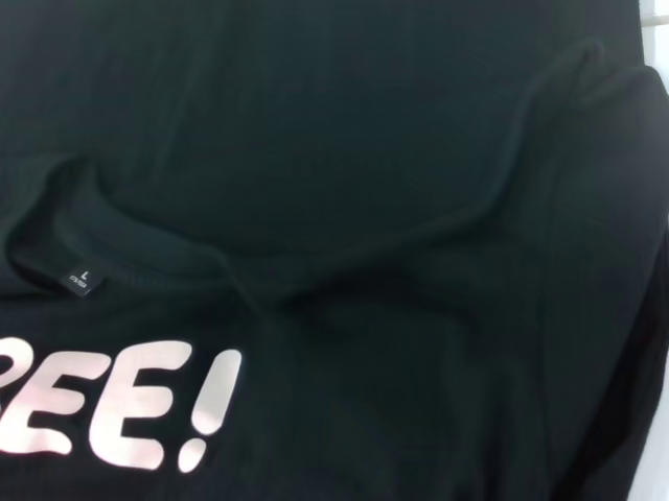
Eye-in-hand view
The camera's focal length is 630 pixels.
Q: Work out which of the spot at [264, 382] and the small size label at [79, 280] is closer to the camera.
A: Closer: the spot at [264, 382]
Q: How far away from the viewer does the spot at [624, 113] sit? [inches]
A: The camera is 10.5 inches from the spot at [624, 113].
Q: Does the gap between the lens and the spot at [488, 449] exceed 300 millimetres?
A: Nope.
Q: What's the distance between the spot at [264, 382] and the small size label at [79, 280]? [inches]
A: That's roughly 4.8 inches.
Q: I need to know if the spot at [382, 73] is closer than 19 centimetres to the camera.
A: Nope.
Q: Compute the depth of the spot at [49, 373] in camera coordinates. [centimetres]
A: 29.7 centimetres.
